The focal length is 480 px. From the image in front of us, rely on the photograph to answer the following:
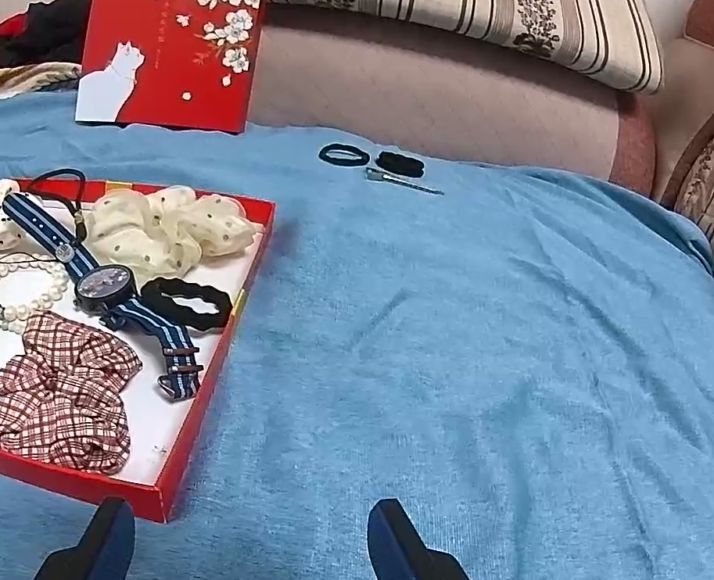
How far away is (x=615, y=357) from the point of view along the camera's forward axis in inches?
13.55

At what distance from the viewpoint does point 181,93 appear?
55.2cm

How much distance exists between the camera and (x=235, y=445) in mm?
220

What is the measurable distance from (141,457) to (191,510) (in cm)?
3.7

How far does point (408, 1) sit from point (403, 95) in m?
0.142

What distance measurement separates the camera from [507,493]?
229mm

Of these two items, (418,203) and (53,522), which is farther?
(418,203)

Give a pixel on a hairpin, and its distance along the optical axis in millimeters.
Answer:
(404,180), 526 millimeters

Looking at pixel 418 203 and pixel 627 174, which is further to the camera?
pixel 627 174

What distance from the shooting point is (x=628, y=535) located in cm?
21.7

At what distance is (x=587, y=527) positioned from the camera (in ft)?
0.719

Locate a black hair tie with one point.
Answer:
[342,155]

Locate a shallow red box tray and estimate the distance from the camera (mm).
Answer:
(181, 436), 192 mm

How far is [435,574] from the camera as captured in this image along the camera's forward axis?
7.9cm

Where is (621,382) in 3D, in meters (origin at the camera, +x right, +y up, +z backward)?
(0.205, -0.058, -0.323)

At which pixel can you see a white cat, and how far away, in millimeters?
[113,87], 544 millimeters

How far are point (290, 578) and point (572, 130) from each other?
0.699 m

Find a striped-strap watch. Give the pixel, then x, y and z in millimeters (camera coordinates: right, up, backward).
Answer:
(107, 289), at (-151, 4, -267)

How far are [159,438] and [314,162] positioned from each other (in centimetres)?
37.8

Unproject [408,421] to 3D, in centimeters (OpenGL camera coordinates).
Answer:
(3.0, -7.1, -25.8)

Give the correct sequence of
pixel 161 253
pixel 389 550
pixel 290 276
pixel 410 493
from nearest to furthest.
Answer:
pixel 389 550 < pixel 410 493 < pixel 161 253 < pixel 290 276

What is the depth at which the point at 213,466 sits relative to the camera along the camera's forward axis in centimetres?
20.7
